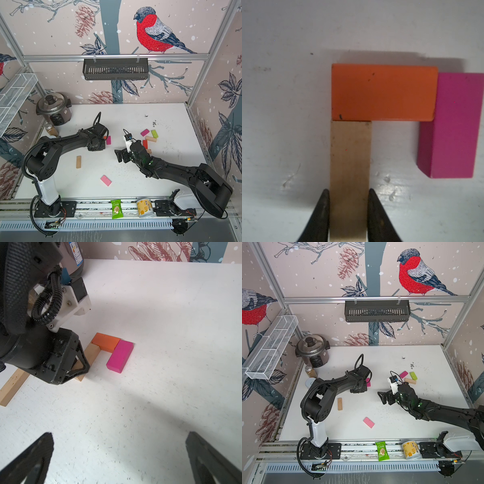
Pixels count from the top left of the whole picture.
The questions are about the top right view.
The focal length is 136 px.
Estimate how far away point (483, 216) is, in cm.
10.3
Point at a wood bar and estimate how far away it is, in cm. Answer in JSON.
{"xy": [350, 155], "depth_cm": 8.0}
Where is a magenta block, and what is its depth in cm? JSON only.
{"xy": [452, 125], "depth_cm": 8.0}
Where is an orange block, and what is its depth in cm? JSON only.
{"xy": [383, 92], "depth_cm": 7.6}
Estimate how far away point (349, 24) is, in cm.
8.3
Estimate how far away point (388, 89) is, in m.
0.08
